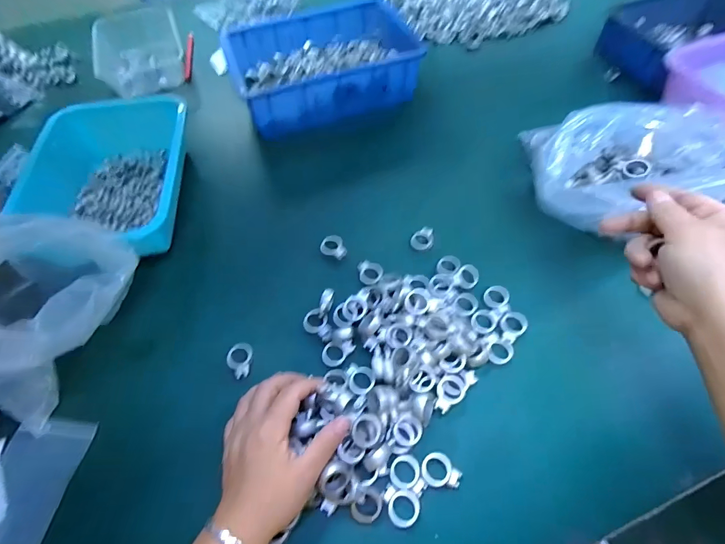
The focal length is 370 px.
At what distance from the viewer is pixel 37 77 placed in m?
0.665

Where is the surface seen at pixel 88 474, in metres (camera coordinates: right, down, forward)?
(-0.265, 0.196, 0.358)

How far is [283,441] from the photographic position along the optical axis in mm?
305

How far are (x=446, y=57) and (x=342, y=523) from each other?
2.563 ft

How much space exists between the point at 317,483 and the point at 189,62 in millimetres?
764

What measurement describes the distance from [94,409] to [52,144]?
0.358 metres

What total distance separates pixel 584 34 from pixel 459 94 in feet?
0.814

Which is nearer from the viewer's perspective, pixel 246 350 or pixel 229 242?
pixel 246 350

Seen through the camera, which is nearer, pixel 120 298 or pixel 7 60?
pixel 120 298

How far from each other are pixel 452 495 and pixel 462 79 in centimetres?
72.9

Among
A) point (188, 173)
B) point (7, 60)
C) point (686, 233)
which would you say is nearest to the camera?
point (686, 233)

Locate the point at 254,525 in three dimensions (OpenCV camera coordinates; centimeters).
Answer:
(-7.9, 18.7, 27.3)

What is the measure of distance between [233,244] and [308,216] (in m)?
0.117

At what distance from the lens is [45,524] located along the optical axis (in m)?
0.332

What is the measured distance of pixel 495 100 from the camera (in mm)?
747

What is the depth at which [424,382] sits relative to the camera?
14.45 inches

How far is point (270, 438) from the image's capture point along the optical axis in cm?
30.3

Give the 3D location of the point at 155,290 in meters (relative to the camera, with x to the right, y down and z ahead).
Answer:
(-0.241, 0.022, 0.431)

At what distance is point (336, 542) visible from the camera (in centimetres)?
31.1

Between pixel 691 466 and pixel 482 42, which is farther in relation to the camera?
pixel 482 42

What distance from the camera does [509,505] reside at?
1.076ft

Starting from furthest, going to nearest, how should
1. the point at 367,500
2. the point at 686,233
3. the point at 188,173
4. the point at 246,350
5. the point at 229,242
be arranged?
the point at 188,173 → the point at 229,242 → the point at 246,350 → the point at 367,500 → the point at 686,233

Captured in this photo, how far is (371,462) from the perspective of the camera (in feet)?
1.044
